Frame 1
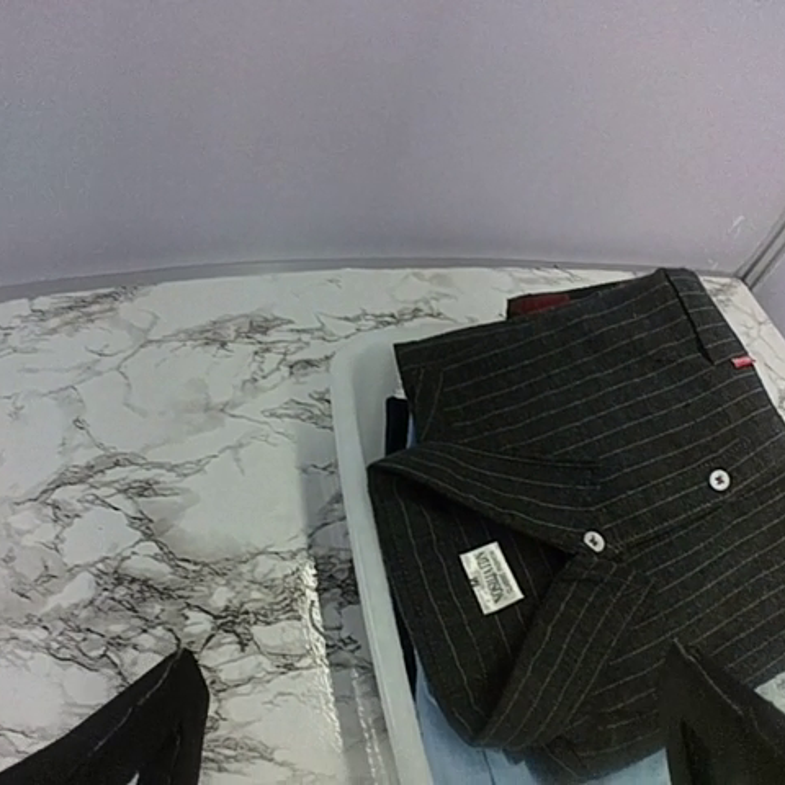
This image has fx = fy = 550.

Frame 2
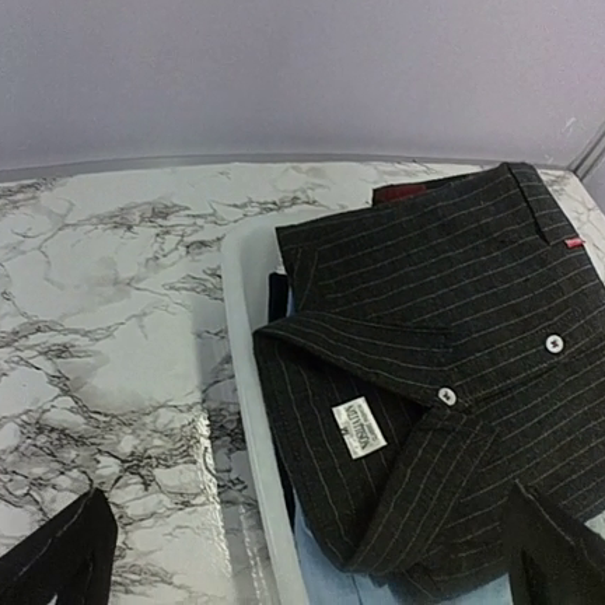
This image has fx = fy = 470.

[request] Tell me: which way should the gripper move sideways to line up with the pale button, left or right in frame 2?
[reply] right
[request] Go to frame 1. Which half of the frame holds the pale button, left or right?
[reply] right
